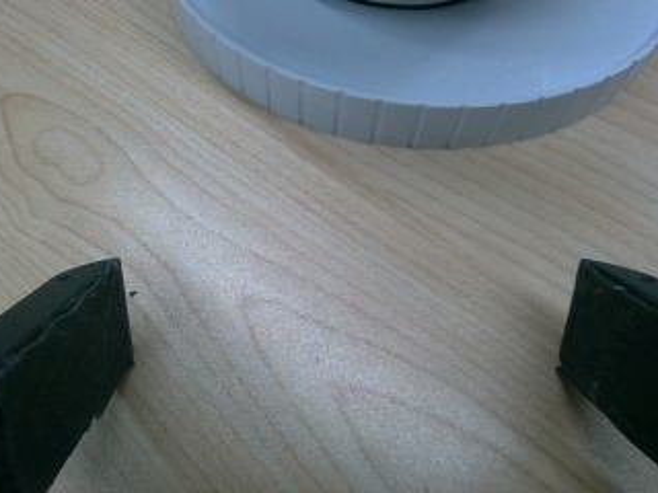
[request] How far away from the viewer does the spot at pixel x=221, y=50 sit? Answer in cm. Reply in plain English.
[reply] The camera is separated from the spot at pixel x=221, y=50 by 12.1 cm.
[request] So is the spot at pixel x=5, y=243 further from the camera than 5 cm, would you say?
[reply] Yes.
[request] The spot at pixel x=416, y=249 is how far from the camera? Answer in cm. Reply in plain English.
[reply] The spot at pixel x=416, y=249 is at a depth of 10.8 cm.
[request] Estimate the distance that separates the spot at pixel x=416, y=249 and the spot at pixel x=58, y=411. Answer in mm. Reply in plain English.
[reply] The Euclidean distance from the spot at pixel x=416, y=249 to the spot at pixel x=58, y=411 measures 79 mm.
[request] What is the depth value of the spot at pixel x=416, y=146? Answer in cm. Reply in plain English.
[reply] In camera coordinates, the spot at pixel x=416, y=146 has a depth of 12.1 cm.
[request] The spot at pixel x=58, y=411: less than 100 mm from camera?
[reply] Yes.
